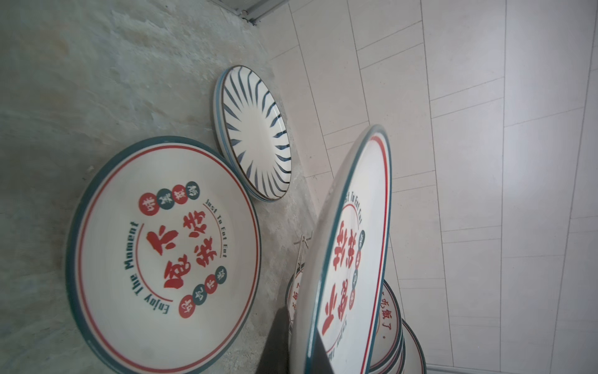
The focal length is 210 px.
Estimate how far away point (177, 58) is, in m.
0.244
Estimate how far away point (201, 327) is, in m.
0.204
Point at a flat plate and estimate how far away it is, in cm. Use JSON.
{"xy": [162, 256], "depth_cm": 18.4}
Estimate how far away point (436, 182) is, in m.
0.548
